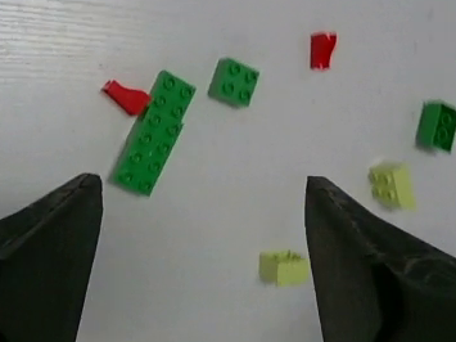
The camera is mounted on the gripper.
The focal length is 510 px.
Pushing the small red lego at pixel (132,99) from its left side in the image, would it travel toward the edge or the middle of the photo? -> The middle
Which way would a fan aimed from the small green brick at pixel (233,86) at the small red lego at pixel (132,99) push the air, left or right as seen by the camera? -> Left
